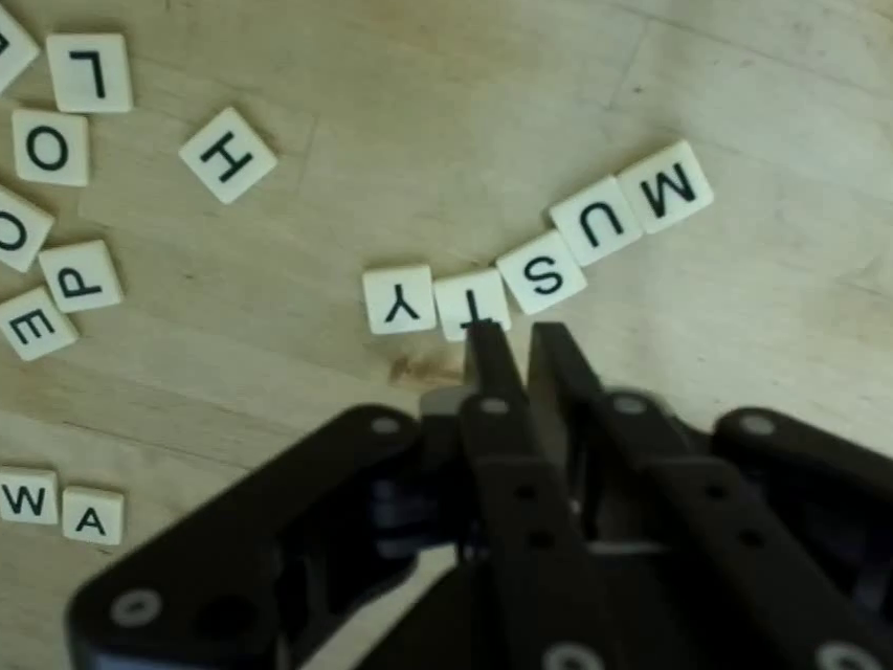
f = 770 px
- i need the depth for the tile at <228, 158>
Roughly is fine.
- Approx. 8 inches
